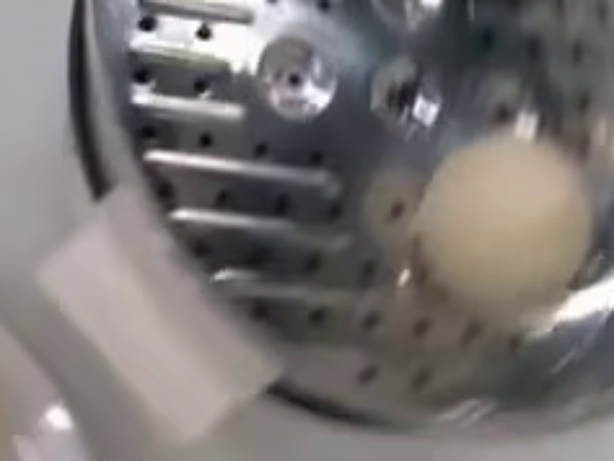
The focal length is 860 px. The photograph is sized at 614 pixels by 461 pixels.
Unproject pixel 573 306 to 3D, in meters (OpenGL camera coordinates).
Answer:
(0.119, -0.035, -0.395)

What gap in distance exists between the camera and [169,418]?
292 mm

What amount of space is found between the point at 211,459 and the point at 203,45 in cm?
24.2

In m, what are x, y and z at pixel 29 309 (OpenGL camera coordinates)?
(-0.155, -0.044, -0.465)

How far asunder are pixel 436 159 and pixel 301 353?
10.9 centimetres

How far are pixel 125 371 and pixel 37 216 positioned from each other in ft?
0.702

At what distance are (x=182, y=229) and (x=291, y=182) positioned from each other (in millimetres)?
53

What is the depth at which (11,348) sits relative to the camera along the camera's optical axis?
1.424ft

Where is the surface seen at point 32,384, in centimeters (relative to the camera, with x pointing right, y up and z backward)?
(-14.6, -8.1, -43.6)

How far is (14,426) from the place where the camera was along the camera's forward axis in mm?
435

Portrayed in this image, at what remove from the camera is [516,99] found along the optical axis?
1.364 feet

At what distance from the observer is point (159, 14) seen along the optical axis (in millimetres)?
363

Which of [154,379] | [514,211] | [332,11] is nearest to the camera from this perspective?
[154,379]

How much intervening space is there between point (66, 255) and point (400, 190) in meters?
0.161

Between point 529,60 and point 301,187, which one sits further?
point 529,60

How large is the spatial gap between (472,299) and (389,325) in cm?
3.8

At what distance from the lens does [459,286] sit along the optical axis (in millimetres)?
376

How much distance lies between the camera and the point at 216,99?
1.199 feet

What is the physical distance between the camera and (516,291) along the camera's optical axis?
0.368m

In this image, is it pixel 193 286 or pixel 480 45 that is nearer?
pixel 193 286

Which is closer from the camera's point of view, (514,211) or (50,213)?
(514,211)

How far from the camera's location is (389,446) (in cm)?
52.5

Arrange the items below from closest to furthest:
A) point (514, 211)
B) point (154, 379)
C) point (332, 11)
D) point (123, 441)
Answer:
point (154, 379)
point (514, 211)
point (332, 11)
point (123, 441)
